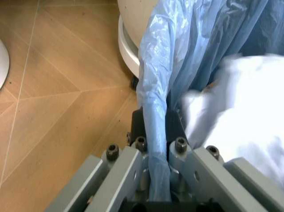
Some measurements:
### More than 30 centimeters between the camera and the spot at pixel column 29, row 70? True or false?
true

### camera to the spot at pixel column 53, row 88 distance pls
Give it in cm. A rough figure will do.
49 centimeters

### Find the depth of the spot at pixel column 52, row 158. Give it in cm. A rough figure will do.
40 centimeters

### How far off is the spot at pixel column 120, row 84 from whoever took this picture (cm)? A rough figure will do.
53 centimeters

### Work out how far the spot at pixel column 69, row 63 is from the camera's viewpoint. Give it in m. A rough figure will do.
0.54 meters

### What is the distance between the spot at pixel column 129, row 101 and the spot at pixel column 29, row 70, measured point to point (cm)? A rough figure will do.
37 centimeters

